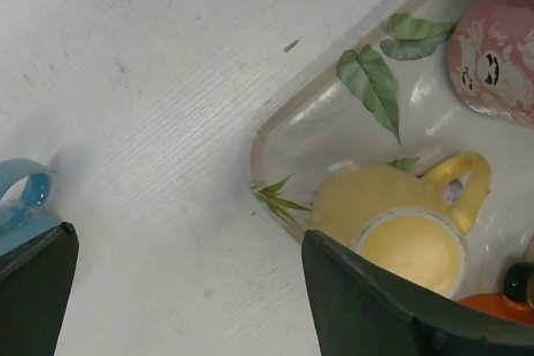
Prompt: Measuring in pixels up from the bottom edge of the photo, is the pink mug at (510,41) at a greater height than the yellow handle at (464,211)?
Response: Yes

Prompt: If the yellow handle at (464,211) were slid sideways to the nearer side edge of the photo, which edge would it reach, right or left?
Response: Right

Prompt: In a left-to-right mirrored copy of this picture, which half holds the yellow handle at (464,211): right or left?
Response: Left

Prompt: Would a rightward sideways sweep of the gripper, in the camera's view, be the direction that could clip the pink mug at (510,41)?
Response: Yes

Prompt: If you stood beside the camera facing the same way as the lens, which side is the pink mug at (510,41) on, right or left?
Response: Right

